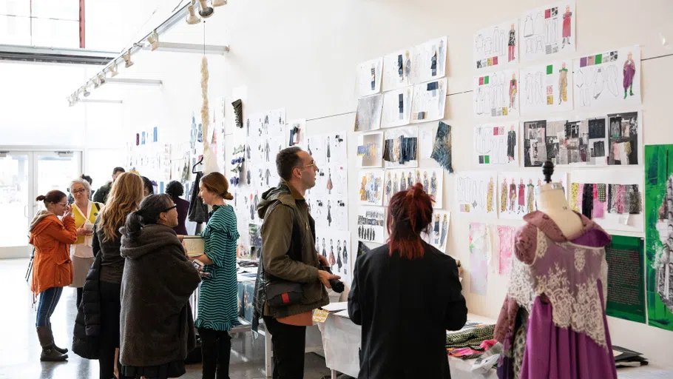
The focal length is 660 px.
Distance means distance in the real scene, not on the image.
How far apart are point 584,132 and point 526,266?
3.91ft

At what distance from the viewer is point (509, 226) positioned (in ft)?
12.8

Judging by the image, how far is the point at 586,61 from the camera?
3.43m

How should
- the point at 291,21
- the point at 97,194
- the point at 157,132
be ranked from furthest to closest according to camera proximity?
the point at 157,132, the point at 97,194, the point at 291,21

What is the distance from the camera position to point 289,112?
6.48 meters

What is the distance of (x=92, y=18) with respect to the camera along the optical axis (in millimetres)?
14133

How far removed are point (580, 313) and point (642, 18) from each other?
5.05ft

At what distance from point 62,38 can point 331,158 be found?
1045 centimetres

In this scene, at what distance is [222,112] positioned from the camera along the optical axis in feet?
26.9

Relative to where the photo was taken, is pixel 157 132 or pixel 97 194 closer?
pixel 97 194

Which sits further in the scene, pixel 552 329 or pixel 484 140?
pixel 484 140

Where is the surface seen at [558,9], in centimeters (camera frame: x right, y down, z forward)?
(120, -97, 356)

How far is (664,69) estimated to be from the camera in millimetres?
3070

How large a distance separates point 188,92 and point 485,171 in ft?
20.8

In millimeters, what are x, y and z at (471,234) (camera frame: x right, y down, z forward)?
(862, 286, 4215)

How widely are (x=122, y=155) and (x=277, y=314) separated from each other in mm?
11229

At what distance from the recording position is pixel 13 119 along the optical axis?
45.2ft

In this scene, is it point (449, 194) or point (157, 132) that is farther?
point (157, 132)

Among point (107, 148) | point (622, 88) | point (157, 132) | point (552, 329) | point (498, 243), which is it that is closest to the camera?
point (552, 329)

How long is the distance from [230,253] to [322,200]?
5.11 feet

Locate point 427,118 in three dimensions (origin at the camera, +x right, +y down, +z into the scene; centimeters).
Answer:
(62, -49, 452)

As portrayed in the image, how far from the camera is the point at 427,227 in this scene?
8.73 feet

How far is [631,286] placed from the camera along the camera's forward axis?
3246 millimetres
